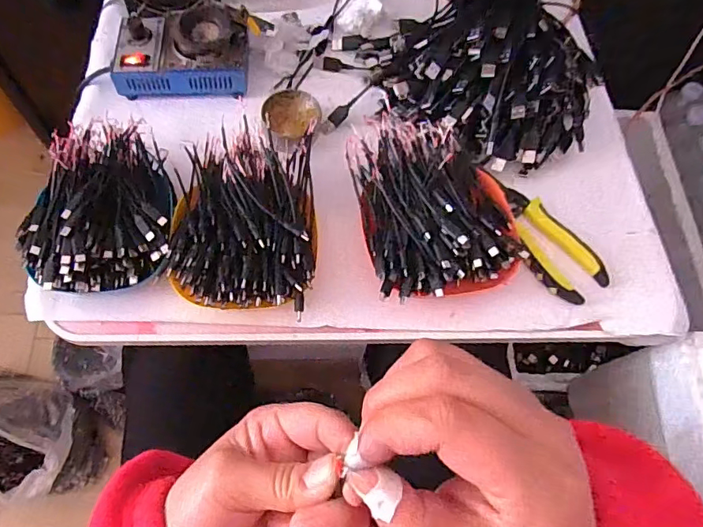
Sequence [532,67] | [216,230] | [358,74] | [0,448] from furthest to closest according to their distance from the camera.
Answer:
[0,448]
[358,74]
[532,67]
[216,230]

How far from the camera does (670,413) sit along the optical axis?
20.11 inches

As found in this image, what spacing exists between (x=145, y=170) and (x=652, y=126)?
87.3 cm

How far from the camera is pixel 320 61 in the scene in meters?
0.589

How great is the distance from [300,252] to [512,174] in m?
0.244

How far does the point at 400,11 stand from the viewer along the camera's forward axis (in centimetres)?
62.3

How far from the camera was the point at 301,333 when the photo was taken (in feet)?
1.472

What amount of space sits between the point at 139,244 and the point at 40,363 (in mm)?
698

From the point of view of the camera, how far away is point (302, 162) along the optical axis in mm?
481

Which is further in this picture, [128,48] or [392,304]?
[128,48]

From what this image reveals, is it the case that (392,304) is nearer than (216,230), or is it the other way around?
(216,230)

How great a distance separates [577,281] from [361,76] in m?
0.316

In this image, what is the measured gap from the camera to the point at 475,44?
52.0cm

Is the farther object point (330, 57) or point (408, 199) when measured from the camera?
point (330, 57)

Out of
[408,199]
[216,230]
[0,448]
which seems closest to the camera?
[216,230]

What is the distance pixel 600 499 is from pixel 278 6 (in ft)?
2.002

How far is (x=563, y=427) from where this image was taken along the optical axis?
20.2 centimetres

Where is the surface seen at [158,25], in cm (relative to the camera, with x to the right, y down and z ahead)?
(-22.3, -27.3, 54.3)

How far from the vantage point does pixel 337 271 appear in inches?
19.30

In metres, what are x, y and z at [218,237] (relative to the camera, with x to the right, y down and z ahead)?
(-0.117, -0.022, 0.413)

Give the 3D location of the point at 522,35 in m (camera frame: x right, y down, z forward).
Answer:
(0.163, -0.225, 0.527)

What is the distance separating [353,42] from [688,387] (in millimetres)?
490

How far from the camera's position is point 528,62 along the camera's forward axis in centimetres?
51.1
